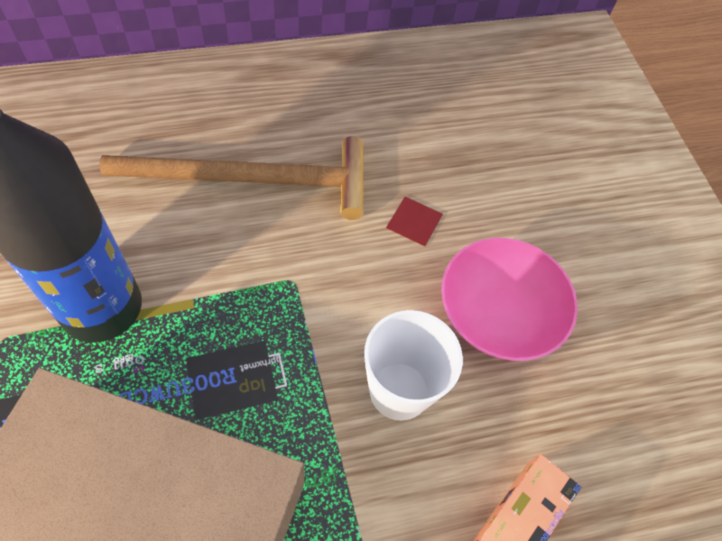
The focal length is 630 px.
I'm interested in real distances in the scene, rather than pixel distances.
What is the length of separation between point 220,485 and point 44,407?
0.167 meters

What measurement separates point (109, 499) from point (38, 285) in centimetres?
19.6

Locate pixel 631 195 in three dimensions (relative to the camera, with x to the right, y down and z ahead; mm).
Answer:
(351, -98, 821)

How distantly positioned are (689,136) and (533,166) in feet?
5.344

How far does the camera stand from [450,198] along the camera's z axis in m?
0.797

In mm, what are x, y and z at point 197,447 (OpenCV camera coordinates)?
(-138, 149, 533)

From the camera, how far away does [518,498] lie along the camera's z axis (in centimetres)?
58.4

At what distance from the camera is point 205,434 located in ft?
1.768

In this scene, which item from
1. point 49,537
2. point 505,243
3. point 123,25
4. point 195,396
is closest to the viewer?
point 49,537

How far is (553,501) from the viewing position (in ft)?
1.919

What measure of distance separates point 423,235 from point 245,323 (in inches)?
9.28

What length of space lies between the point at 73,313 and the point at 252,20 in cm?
48.6

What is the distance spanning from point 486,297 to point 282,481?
326 millimetres

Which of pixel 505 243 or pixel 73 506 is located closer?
pixel 73 506

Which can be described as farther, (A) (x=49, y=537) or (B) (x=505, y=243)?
(B) (x=505, y=243)

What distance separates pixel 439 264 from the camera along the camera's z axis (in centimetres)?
74.8

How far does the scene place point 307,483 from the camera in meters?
0.615

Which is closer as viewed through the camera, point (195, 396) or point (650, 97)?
point (195, 396)

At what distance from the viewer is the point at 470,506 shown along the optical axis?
24.29 inches

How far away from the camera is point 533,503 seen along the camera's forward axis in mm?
583

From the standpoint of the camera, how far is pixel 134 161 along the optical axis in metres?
0.757

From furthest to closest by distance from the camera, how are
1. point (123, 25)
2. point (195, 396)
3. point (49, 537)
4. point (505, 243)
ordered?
1. point (123, 25)
2. point (505, 243)
3. point (195, 396)
4. point (49, 537)

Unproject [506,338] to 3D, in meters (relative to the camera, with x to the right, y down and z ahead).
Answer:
(0.162, 0.076, 0.703)
